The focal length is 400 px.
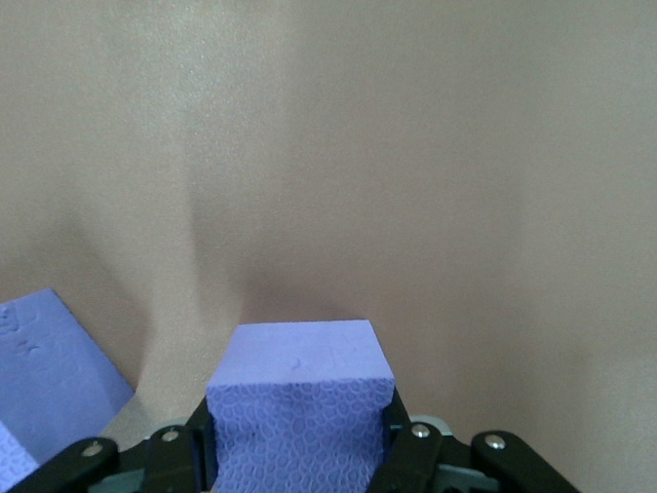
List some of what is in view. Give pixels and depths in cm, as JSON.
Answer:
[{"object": "purple block", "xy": [300, 412], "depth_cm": 12.0}]

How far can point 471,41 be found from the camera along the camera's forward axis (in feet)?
0.56

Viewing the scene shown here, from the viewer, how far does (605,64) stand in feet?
0.58

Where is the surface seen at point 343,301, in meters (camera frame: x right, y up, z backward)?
(0.006, -0.024, -0.181)

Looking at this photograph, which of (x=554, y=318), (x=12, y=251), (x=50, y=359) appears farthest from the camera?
(x=554, y=318)

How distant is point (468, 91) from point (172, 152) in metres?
0.13

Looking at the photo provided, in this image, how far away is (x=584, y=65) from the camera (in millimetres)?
175

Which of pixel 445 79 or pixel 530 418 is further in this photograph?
pixel 530 418

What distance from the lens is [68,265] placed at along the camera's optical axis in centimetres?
17.0

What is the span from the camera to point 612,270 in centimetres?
18.9

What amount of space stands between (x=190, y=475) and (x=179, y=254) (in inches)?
4.05

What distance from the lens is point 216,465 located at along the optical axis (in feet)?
0.41

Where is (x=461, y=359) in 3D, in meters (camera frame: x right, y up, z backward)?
(0.063, -0.054, -0.190)

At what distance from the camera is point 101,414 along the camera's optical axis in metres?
0.15

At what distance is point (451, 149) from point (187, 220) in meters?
0.12

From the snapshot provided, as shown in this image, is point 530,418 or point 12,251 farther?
point 530,418

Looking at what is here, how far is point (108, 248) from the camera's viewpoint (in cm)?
17.0

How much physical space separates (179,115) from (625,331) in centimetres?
23.2
